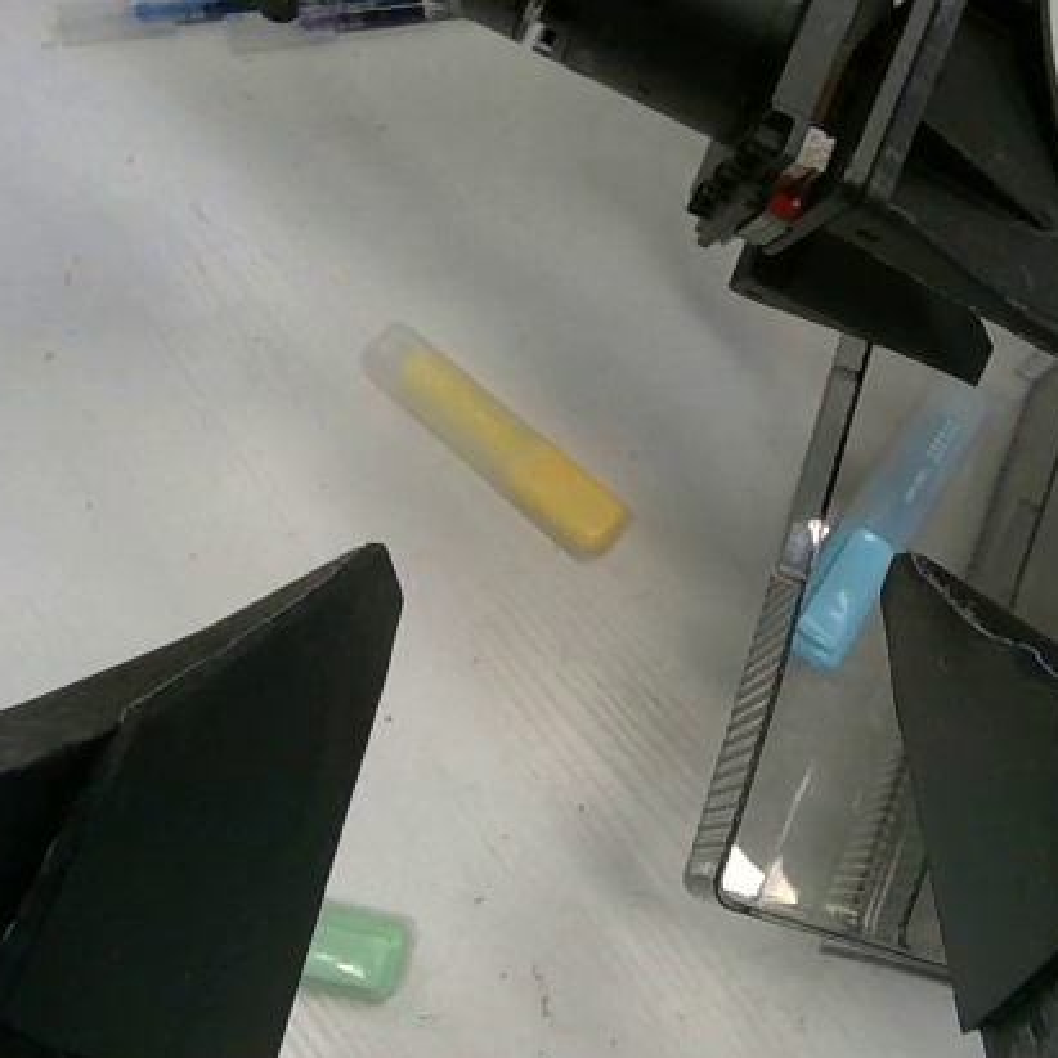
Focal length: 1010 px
The yellow highlighter @ (500, 438) is roughly 2.6 centimetres across.
The blue highlighter @ (886, 523) sits 33.8 centimetres from the camera.
Of the green highlighter @ (359, 953) and the yellow highlighter @ (500, 438), the camera is farther from the yellow highlighter.
The longest measurement of the yellow highlighter @ (500, 438) is around 12.2 centimetres.
